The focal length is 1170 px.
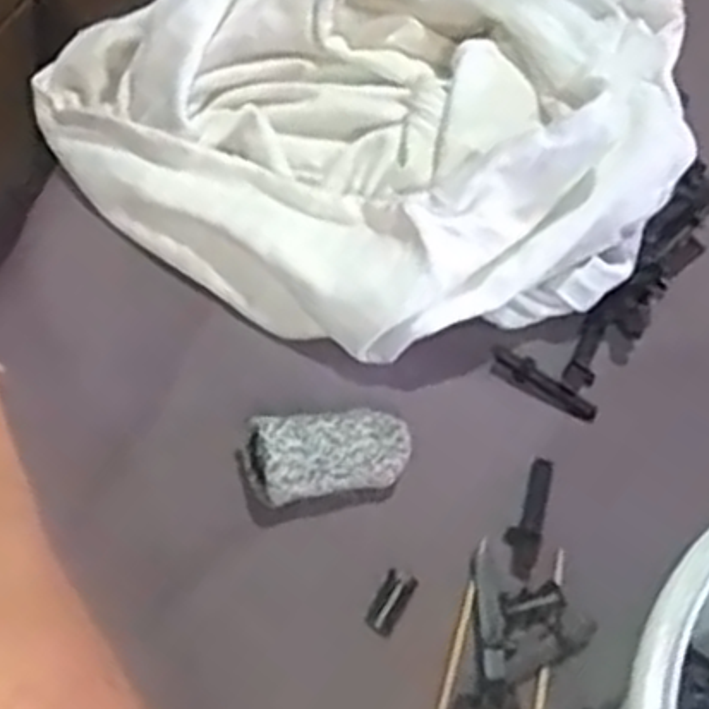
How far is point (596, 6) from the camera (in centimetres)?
38.9

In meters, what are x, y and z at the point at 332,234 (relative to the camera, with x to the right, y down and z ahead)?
(-0.007, -0.038, 0.364)

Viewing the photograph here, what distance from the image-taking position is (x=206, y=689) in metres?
0.312

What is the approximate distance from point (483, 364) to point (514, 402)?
0.016m

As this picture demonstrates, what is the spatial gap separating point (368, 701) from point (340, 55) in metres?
0.210

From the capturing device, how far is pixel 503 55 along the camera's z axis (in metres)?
0.380

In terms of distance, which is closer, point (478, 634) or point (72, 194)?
point (478, 634)

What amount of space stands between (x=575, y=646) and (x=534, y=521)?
3.7 cm

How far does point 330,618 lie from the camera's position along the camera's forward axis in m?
0.328

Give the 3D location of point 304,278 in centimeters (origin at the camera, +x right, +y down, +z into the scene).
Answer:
(-1.5, -2.3, 35.6)

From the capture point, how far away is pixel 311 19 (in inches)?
15.51

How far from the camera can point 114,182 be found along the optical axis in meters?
0.384

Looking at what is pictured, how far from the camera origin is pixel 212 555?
0.334 m

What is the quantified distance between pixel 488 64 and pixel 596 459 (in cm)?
13.0

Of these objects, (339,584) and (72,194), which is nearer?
(339,584)

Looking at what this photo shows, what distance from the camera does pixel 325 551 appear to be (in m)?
0.336

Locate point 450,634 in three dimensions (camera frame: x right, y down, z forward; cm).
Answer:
(2.6, 7.6, 32.6)

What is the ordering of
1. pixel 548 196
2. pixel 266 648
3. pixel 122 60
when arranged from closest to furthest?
1. pixel 266 648
2. pixel 548 196
3. pixel 122 60

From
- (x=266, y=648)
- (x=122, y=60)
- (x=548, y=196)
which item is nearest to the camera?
(x=266, y=648)

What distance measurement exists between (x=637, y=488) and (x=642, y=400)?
36 millimetres

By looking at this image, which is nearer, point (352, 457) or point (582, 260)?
point (352, 457)

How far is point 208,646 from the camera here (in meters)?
0.319

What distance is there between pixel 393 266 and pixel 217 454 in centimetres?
7.7
